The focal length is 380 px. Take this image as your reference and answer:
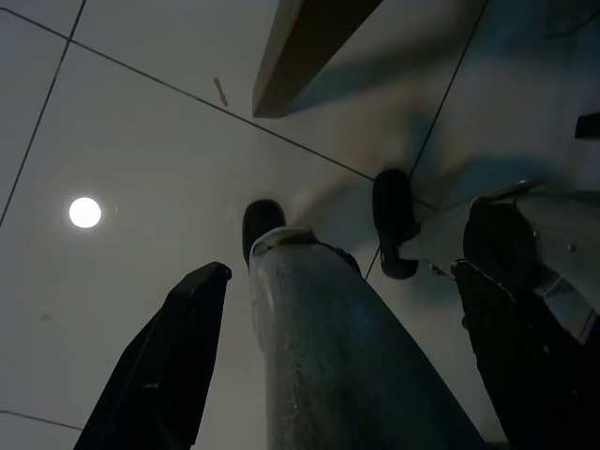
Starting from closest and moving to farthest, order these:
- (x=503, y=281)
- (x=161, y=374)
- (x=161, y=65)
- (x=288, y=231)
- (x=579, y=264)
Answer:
(x=161, y=374)
(x=503, y=281)
(x=579, y=264)
(x=288, y=231)
(x=161, y=65)

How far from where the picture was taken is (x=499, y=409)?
9.0 cm

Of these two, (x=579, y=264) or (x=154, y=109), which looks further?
(x=154, y=109)

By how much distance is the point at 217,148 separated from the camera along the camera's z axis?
0.605 m

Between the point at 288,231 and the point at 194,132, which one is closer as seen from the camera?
the point at 288,231

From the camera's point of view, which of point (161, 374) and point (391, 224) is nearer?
point (161, 374)

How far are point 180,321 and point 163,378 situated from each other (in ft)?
0.044

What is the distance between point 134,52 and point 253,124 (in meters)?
0.204

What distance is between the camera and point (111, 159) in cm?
58.4

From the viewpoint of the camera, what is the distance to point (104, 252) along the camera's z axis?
0.598 m

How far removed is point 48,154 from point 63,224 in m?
0.108

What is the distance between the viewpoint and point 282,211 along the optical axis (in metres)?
0.609

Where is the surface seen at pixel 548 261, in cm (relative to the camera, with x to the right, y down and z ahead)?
(18.1, 2.7, 27.9)

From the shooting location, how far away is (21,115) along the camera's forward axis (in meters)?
0.556

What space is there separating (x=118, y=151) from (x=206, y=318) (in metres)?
0.572

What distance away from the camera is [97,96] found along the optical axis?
22.42 inches

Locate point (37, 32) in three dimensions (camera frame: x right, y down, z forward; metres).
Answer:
(-0.383, -0.276, 0.544)

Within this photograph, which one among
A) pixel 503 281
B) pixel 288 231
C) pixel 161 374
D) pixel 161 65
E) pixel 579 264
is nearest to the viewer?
pixel 161 374

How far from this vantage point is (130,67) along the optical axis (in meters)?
0.565

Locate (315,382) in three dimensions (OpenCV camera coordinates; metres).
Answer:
(0.004, 0.052, 0.125)

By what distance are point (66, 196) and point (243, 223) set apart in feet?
0.897

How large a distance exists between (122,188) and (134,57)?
198mm

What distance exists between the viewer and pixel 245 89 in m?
0.591
